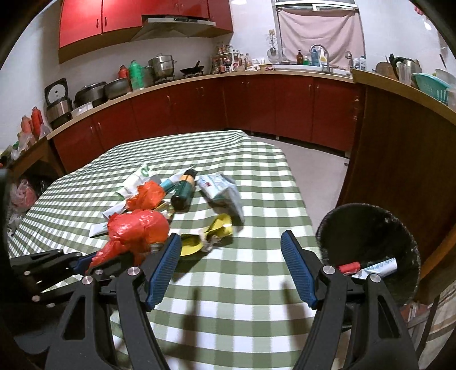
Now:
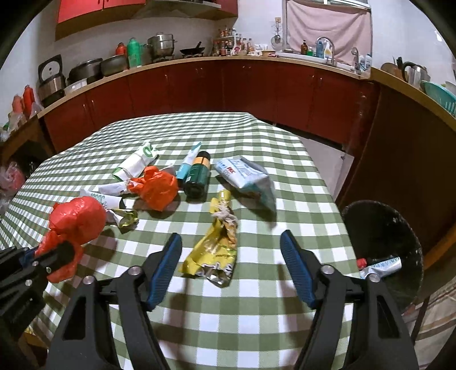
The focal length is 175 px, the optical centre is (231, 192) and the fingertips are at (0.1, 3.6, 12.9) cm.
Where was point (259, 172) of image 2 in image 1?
[231, 184]
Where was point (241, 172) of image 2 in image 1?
[216, 186]
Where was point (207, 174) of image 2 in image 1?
[191, 189]
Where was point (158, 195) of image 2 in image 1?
[149, 207]
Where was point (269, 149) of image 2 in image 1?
[250, 163]
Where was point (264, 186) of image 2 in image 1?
[226, 195]
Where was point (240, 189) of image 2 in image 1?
[213, 199]
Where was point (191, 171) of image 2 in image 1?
[176, 187]
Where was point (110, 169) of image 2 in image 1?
[114, 188]
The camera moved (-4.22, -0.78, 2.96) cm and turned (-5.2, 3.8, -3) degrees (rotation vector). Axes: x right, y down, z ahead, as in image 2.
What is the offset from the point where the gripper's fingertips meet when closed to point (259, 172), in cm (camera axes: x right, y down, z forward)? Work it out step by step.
Match in image 1: (231, 184)
Lens distortion: small
Without the rotation = (231, 184) rotated by (5.2, -3.8, 3) degrees = (220, 168)
Shift in x = 220 - 259 = -39 px
Pixels from centre = 220 - 231 = -11 px
Depth = (focal length × move right - pixels from centre × move ahead) / shift = (175 × (-4.22) - (-11) × 2.96) / (-39) = (-738.5 - (-32.56)) / (-39) = -705.94 / (-39) = 18.1 cm
Right of the camera = (x - centre x) × depth / focal length = (259 - 231) × 18.1 / 175 = 2.9 cm
Down from the camera = (y - centre y) × depth / focal length = (172 - 192) × 18.1 / 175 = -2.1 cm
From the fingertips = (right, down, depth) - fingertips = (2.9, -2.1, 18.1) - (0.1, 3.6, 12.9) = (2.8, -5.7, 5.2) cm
Between the fingers? no
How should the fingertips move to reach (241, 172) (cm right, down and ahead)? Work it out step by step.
Match in image 1: (216, 186)
Lens distortion: small
Without the rotation = (216, 186) rotated by (5.2, -3.8, 3) degrees = (205, 169)
Shift in x = 205 - 241 = -36 px
Pixels from centre = 205 - 231 = -26 px
Depth = (focal length × move right - pixels from centre × move ahead) / shift = (175 × (-4.22) - (-26) × 2.96) / (-36) = (-738.5 - (-76.96)) / (-36) = -661.54 / (-36) = 18.4 cm
Right of the camera = (x - centre x) × depth / focal length = (241 - 231) × 18.4 / 175 = 1.1 cm
Down from the camera = (y - centre y) × depth / focal length = (172 - 192) × 18.4 / 175 = -2.1 cm
From the fingertips = (right, down, depth) - fingertips = (1.1, -2.1, 18.4) - (0.1, 3.6, 12.9) = (1.0, -5.7, 5.5) cm
Between the fingers? no
